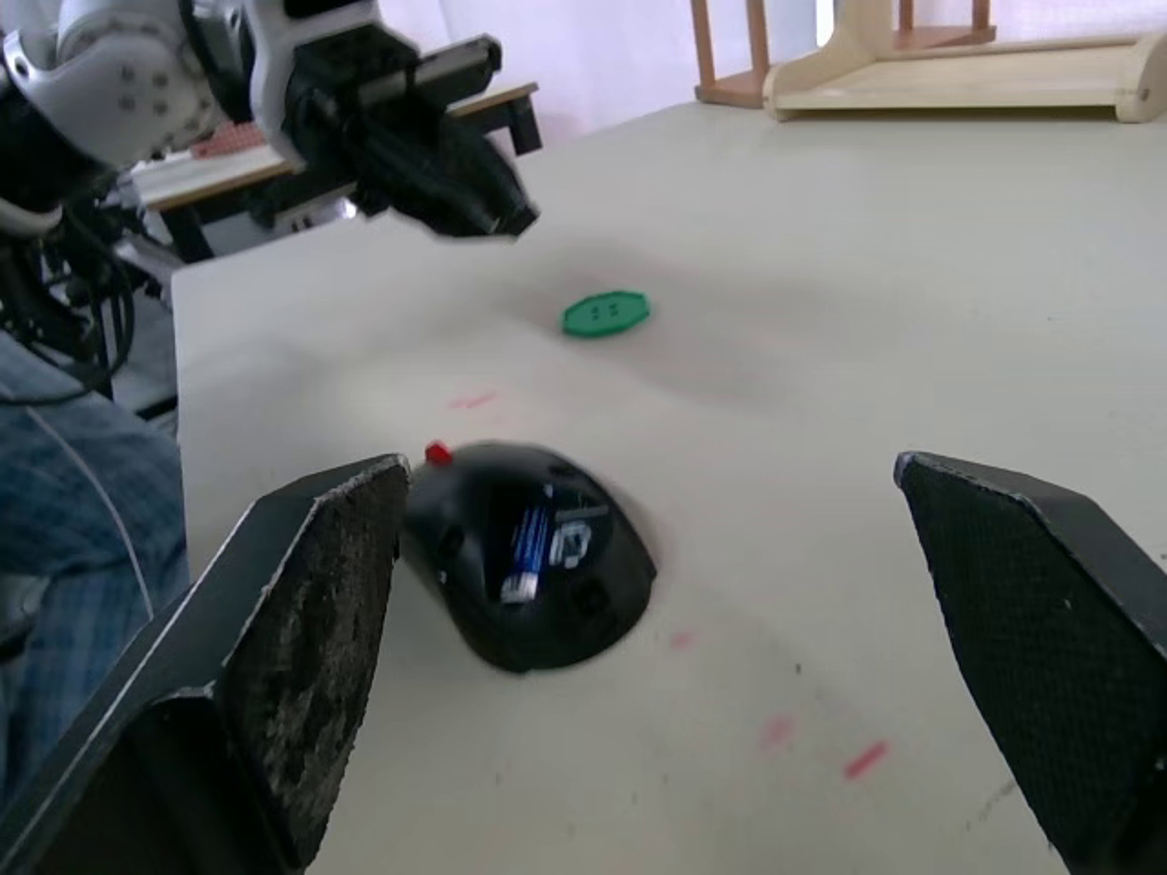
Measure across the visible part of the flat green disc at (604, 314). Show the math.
Physical size: about 4.8 cm
Edge pixels: (559, 322), (649, 307)
Apparent size = sqrt((649 - 559)^2 + (322 - 307)^2) = 91 px
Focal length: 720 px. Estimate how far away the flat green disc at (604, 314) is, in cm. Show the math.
Distance = focal length * physical size / apparent size = 720 * 4.8 / 91 = 38.0 cm
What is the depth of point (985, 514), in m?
0.082
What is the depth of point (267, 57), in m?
0.253
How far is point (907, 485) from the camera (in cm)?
10.2
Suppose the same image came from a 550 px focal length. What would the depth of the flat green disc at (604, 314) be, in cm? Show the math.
Distance = focal length * physical size / apparent size = 550 * 4.8 / 91 = 29.0 cm
